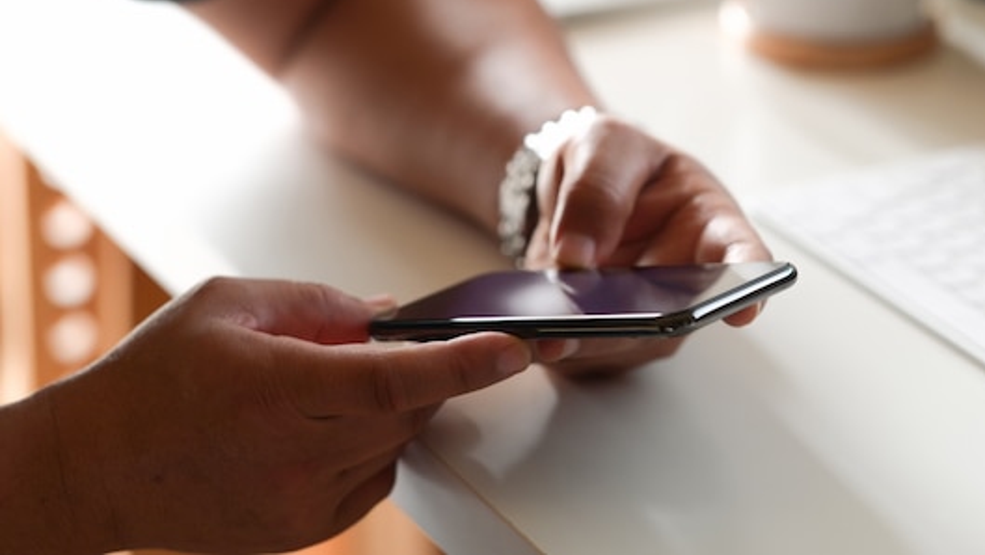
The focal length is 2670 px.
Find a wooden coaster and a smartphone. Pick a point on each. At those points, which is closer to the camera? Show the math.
Wooden coaster: at (823, 49), depth ≈ 112.0 cm
Smartphone: at (585, 300), depth ≈ 86.0 cm
Depths: 86.0 < 112.0
Answer: smartphone
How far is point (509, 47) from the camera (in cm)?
103.9
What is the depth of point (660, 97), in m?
1.096
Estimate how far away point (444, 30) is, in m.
1.054
